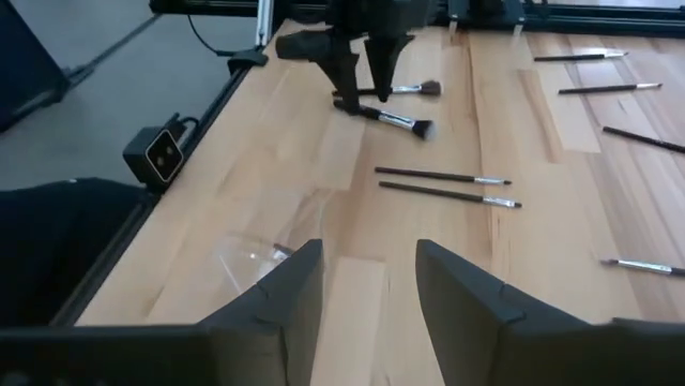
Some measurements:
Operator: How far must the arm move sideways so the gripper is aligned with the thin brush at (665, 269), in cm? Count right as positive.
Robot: 26.6
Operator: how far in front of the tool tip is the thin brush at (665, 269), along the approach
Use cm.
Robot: 15.7
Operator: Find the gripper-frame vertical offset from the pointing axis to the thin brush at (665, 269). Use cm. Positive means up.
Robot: -10.6
